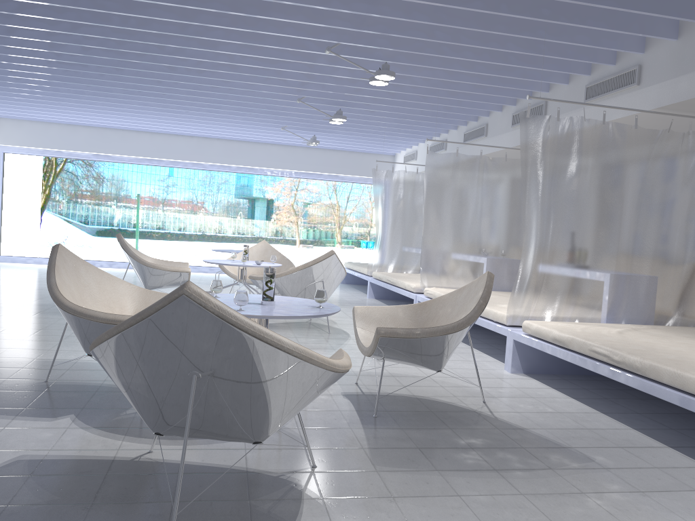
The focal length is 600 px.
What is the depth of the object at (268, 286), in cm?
303.7
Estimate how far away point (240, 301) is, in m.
2.719
